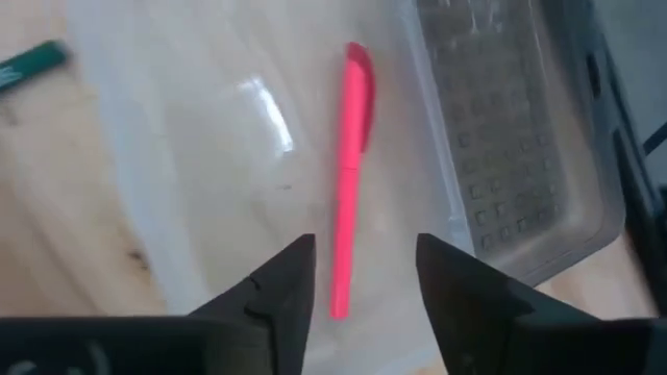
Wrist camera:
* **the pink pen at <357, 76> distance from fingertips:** 9.4 cm.
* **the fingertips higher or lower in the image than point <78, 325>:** Higher.
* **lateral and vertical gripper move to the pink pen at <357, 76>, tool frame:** Right 0.1 cm, then up 5.0 cm.
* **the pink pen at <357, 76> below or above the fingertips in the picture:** Above.
